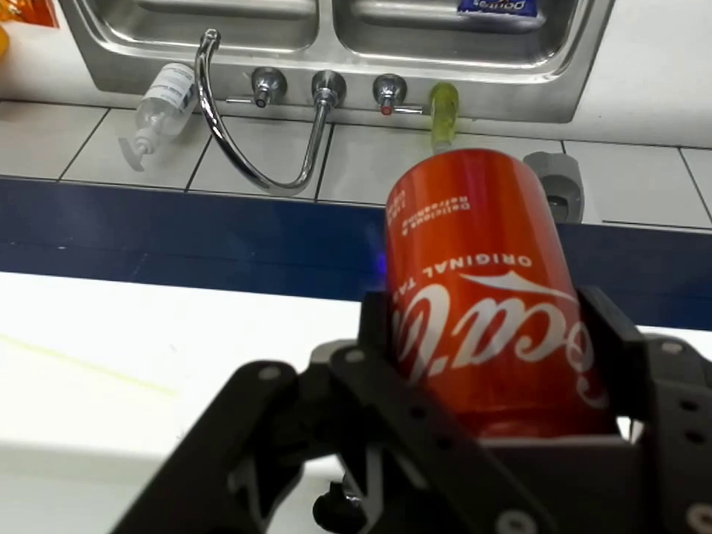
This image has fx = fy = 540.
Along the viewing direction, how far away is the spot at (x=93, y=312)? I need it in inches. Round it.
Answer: That's 12 inches.
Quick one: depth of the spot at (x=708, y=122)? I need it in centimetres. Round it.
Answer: 89 centimetres or so.
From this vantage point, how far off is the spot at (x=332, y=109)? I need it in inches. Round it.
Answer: 36 inches or so.
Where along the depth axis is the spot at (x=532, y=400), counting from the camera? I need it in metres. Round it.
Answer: Estimated at 0.12 metres.
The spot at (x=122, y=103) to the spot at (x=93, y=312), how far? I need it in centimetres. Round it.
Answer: About 80 centimetres, straight-line.
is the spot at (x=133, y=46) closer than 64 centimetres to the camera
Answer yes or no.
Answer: No
